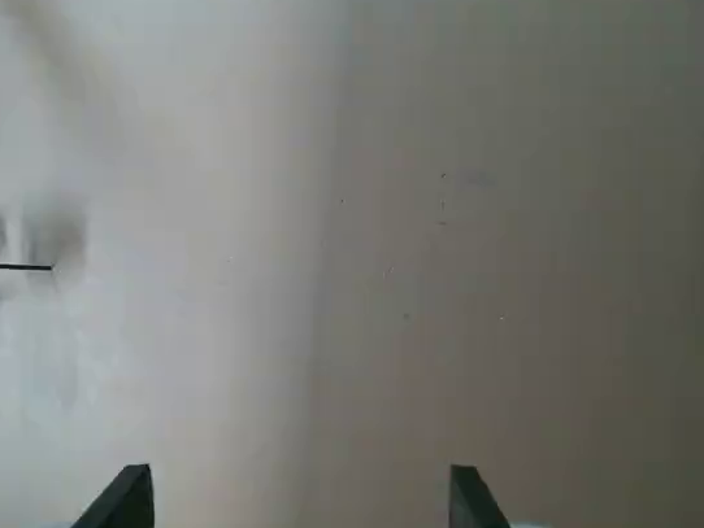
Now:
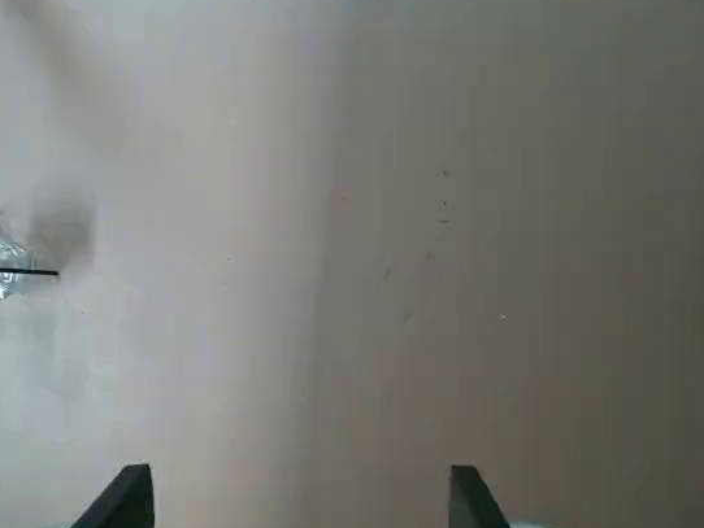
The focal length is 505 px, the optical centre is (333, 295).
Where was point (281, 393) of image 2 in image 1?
[278, 394]
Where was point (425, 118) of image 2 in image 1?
[423, 115]
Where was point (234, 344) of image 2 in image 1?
[230, 344]
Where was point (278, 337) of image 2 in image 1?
[275, 338]
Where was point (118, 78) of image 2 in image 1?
[111, 75]
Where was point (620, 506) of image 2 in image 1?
[619, 506]
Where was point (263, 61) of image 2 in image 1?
[257, 57]
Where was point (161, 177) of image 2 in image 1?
[155, 175]
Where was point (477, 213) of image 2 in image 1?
[475, 211]
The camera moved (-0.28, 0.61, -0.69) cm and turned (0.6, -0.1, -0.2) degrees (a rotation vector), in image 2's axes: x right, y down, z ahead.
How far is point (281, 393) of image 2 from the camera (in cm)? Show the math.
In image 1: (278, 394)
Lens distortion: small
With the camera's turn undone = (278, 394) rotated by (-0.6, 0.1, 0.2) degrees = (278, 399)
Parallax in y = 399 − 393 = 6 px, too small to triangulate
Depth ≈ 61.6 cm
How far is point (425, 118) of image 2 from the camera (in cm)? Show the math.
In image 1: (423, 115)
Lens distortion: small
With the camera's turn undone = (423, 115) rotated by (-0.6, 0.1, 0.2) degrees = (424, 121)
Parallax in y = 121 − 118 = 3 px, too small to triangulate
Depth ≈ 58.1 cm
